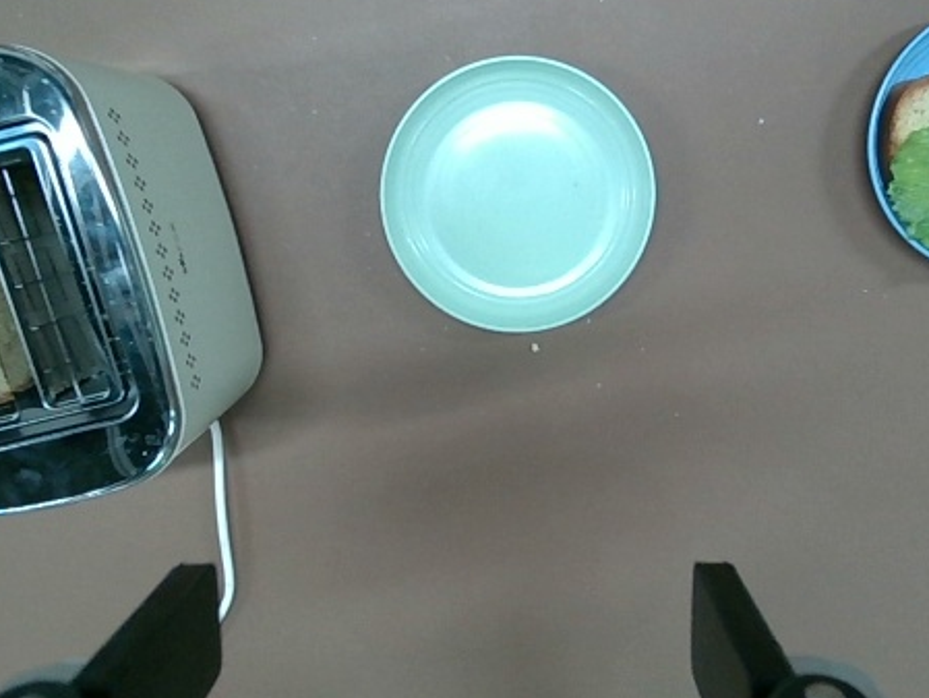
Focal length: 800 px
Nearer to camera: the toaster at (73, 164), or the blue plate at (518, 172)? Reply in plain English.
The toaster is closest.
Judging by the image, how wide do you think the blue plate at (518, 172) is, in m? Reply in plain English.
My estimate is 0.198 metres.
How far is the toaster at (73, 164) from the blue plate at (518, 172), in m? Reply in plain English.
Around 0.293 metres, point to point.
